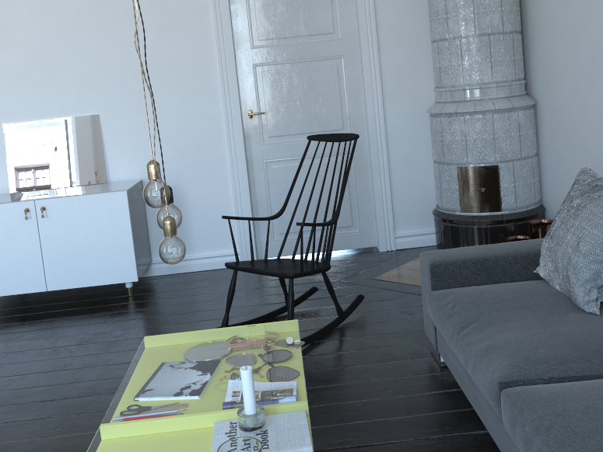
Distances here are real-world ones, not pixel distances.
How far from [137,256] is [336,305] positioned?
590 centimetres

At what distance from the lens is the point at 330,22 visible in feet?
16.1

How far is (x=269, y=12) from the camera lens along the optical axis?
487 cm

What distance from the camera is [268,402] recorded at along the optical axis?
33.2 feet

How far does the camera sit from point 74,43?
15.8 feet

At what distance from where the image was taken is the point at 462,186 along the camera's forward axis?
4.54m

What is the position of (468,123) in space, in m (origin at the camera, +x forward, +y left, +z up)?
(4.41, -1.09, 0.67)

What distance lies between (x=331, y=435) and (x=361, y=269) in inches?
86.4

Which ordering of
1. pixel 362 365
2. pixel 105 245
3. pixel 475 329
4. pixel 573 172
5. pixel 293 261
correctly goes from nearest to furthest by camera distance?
pixel 475 329 < pixel 362 365 < pixel 293 261 < pixel 573 172 < pixel 105 245

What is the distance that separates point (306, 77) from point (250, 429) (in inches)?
138

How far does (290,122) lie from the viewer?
5046mm

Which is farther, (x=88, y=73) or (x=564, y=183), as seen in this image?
(x=88, y=73)

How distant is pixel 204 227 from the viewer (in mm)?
5125

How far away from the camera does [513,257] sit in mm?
3035

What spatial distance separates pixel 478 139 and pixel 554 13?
35.3 inches

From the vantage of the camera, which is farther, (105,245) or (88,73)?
(88,73)

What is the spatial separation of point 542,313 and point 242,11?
3241 millimetres

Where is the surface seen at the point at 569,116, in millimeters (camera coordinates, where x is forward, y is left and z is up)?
(4068, -1605, 655)

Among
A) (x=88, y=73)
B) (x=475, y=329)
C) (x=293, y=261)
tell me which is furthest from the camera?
(x=88, y=73)

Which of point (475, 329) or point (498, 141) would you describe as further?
point (498, 141)

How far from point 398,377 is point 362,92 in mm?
2547

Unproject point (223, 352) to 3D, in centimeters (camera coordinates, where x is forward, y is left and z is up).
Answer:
(949, 105, -170)

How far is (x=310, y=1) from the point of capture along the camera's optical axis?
4874mm
